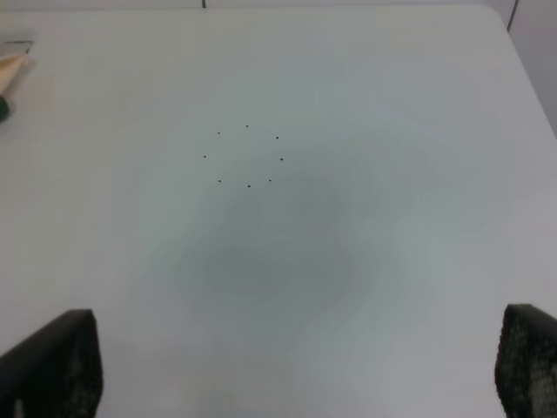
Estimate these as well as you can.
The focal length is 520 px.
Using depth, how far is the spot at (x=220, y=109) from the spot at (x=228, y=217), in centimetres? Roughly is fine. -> About 16 cm apart.
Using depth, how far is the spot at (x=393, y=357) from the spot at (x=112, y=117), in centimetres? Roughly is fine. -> About 38 cm apart.
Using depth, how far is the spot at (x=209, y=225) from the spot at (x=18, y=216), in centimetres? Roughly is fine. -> About 18 cm apart.
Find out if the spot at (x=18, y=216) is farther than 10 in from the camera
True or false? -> true
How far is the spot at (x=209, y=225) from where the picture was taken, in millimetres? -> Depth: 467 mm.
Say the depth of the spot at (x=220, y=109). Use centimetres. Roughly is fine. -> 57 cm, roughly.
